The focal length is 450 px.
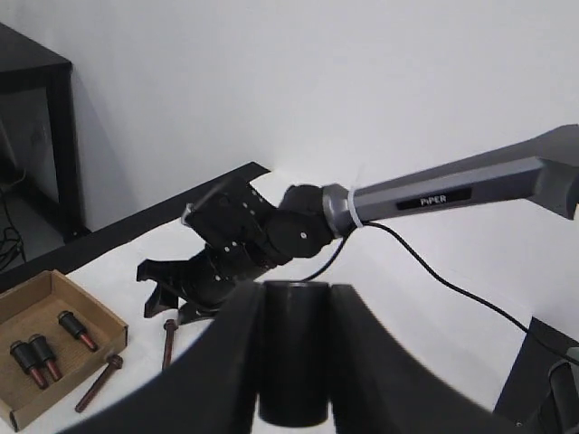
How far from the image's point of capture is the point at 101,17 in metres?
1.20

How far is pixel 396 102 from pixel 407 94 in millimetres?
25

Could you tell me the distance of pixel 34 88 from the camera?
1342 millimetres

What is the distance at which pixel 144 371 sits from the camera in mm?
567

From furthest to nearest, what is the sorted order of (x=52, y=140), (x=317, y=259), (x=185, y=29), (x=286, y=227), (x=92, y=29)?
(x=52, y=140) > (x=92, y=29) > (x=185, y=29) > (x=317, y=259) > (x=286, y=227)

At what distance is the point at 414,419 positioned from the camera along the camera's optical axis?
0.06 m

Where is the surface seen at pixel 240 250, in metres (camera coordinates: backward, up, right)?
(-0.469, -0.056, -0.052)

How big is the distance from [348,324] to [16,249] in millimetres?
1879

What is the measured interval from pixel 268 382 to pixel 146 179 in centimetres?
134.6

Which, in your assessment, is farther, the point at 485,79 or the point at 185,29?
the point at 185,29

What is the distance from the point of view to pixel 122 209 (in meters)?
1.54

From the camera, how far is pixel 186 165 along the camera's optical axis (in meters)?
1.22

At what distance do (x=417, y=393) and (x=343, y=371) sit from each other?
0.084ft

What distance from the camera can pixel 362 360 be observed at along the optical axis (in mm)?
81

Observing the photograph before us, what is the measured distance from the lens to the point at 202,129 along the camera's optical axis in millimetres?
1121

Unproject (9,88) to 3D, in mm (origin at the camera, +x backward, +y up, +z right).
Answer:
(-1278, 311, -795)

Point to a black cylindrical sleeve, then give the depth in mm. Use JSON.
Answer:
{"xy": [291, 362], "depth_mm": 105}

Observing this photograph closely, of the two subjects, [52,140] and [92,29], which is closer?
[92,29]
